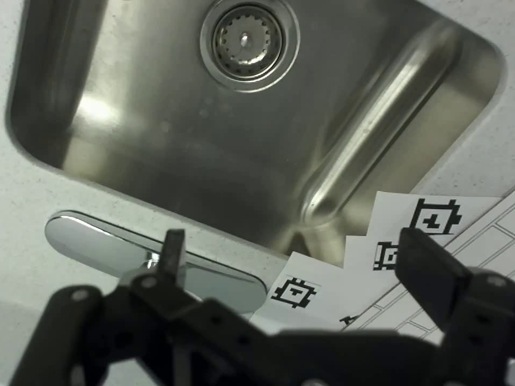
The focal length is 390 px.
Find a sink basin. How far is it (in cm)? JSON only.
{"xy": [255, 110], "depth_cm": 50.9}
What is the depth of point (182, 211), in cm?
51.2
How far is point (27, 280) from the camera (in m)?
0.470
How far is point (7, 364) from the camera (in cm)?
43.1
